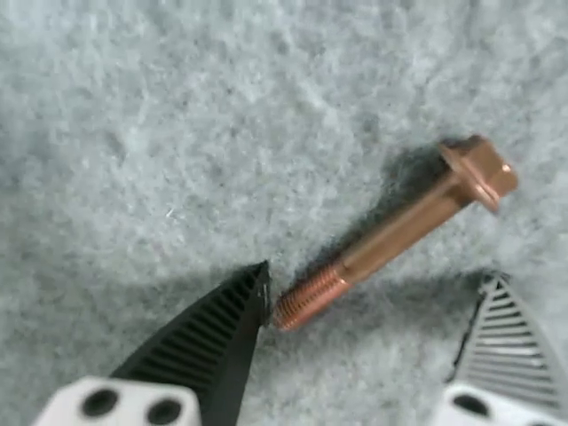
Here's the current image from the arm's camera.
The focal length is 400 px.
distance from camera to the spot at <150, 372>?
Approximately 8.4 cm
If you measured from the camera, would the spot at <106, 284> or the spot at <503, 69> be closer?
The spot at <503, 69>
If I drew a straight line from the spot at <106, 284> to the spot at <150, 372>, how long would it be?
Approximately 4.2 cm
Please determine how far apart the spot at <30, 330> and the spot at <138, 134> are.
Approximately 7.3 cm
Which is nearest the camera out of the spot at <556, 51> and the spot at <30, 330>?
The spot at <556, 51>
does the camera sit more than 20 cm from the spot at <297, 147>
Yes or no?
No
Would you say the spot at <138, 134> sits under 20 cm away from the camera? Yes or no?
Yes
